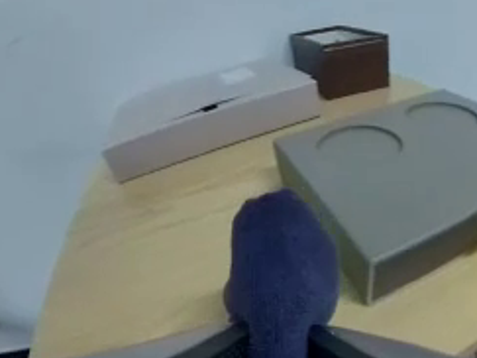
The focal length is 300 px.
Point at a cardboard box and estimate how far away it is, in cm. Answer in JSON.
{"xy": [185, 119], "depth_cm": 38.7}
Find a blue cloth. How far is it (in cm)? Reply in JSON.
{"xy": [281, 290], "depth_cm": 10.1}
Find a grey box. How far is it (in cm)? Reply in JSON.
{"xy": [426, 178], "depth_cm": 22.2}
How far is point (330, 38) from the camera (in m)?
0.594
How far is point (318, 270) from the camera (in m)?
0.106
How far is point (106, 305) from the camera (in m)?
0.227
